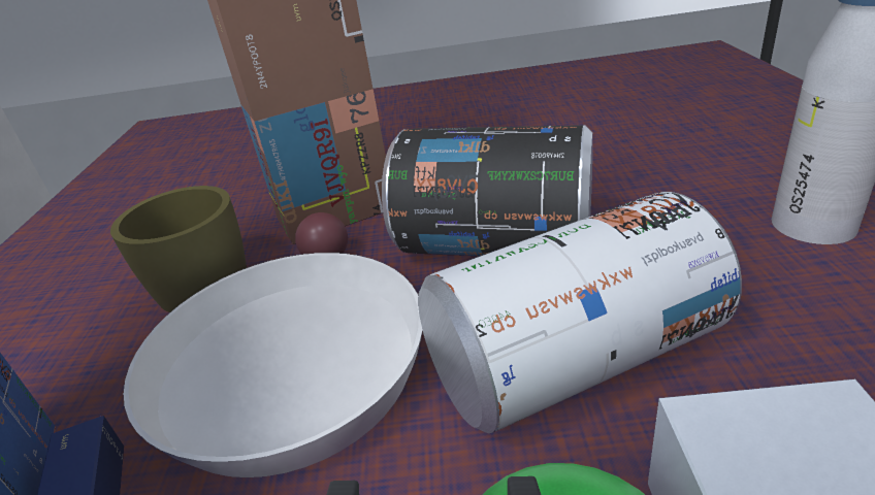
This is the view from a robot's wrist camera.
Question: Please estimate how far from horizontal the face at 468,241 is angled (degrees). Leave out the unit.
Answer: 72

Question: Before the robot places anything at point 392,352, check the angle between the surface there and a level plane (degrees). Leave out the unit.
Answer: 0

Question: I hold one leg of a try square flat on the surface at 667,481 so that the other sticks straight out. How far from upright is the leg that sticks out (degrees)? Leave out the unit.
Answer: 90

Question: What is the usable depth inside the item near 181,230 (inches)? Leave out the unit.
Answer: 2

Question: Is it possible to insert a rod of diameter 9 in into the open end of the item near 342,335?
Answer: nope

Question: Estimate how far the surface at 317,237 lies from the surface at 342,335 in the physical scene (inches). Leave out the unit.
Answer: 3

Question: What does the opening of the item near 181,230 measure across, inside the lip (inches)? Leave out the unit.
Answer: 2

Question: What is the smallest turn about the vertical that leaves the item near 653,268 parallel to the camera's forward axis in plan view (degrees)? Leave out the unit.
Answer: 70

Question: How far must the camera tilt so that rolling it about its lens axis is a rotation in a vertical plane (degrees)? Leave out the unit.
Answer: 33

